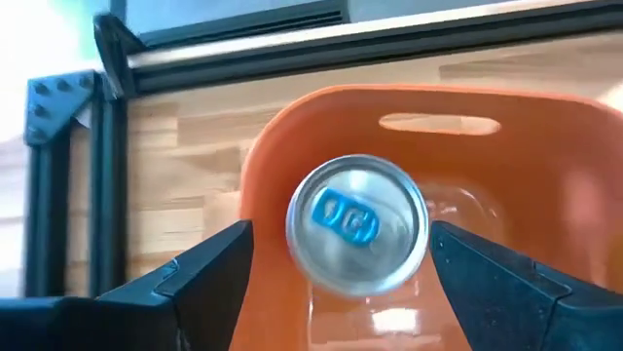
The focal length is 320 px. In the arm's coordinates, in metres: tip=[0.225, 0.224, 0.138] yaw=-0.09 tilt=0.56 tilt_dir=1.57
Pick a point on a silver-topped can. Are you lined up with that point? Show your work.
Silver-topped can: at (355, 224)
Where the gripper would land: (342, 234)
Gap right in the image ≈ 0.005 m
Gap up in the image ≈ 0.003 m
Image right, in the arm's axes = (cos(yaw), sin(yaw)) = (cos(-0.09), sin(-0.09)) = (0.996, -0.090)
Image up, in the arm's axes = (-sin(yaw), cos(yaw)) = (0.090, 0.996)
Move = gap right · image right + gap up · image up = 0.005 · (0.996, -0.090) + 0.003 · (0.090, 0.996) = (0.005, 0.003) m
New position = tip + move = (0.225, 0.224) + (0.005, 0.003) = (0.230, 0.227) m
Length of the move = √(0.005² + 0.003²) = 0.006 m
Lined up (within 0.02 m)? 0.006 < 0.02, so yes
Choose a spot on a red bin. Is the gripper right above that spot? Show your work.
Red bin: at (545, 127)
Where the gripper would land: (342, 234)
Gap right in the image ≈ 0.111 m
Gap up in the image ≈ 0.057 m
Image right, in the arm's axes = (cos(yaw), sin(yaw)) = (cos(-0.09), sin(-0.09)) = (0.996, -0.090)
Image up, in the arm's axes = (-sin(yaw), cos(yaw)) = (0.090, 0.996)
Move = gap right · image right + gap up · image up = 0.111 · (0.996, -0.090) + 0.057 · (0.090, 0.996) = (0.116, 0.047) m
New position = tip + move = (0.225, 0.224) + (0.116, 0.047) = (0.341, 0.271) m
Length of the move = √(0.116² + 0.047²) = 0.125 m
Lined up (within 0.02 m)? 0.125 ≥ 0.02, so no
